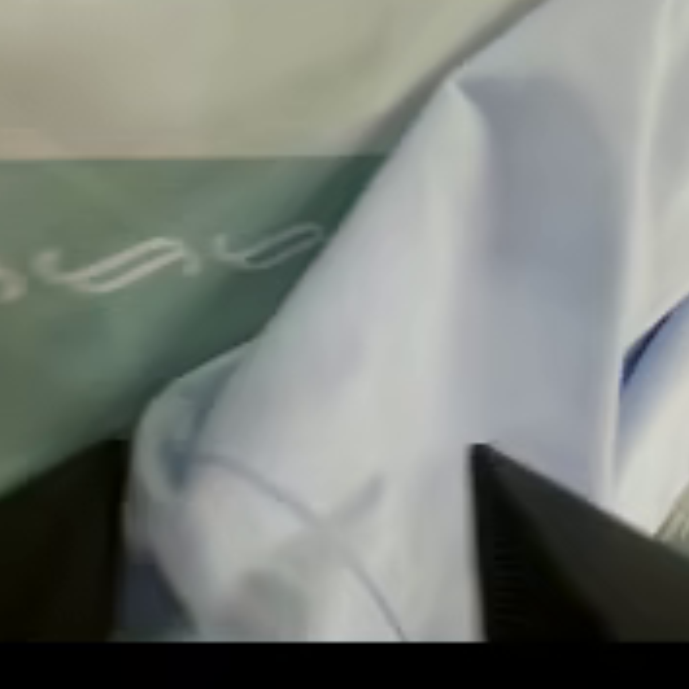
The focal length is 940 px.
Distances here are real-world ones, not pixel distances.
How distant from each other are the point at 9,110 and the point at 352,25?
0.072m

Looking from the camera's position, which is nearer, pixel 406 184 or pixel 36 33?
pixel 36 33

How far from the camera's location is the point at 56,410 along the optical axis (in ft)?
0.568

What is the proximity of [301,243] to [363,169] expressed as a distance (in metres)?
0.021

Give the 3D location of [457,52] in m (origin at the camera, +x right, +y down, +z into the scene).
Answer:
(0.025, -0.065, 0.208)

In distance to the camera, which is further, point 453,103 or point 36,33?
point 453,103

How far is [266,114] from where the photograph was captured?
179 millimetres

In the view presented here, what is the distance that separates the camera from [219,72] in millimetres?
168

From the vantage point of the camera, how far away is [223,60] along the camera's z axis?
0.167 m

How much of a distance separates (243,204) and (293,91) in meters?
0.024

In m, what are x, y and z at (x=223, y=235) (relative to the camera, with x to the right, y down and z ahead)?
(-0.024, -0.022, 0.184)

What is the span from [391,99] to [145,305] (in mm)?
69

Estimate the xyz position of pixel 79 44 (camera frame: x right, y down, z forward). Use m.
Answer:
(-0.042, -0.048, 0.148)

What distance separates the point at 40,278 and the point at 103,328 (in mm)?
17

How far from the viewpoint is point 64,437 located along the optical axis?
0.582 ft

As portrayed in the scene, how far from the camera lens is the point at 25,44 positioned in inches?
5.57

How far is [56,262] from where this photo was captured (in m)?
0.161

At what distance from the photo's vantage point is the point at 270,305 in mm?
200

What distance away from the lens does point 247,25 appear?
16.7cm
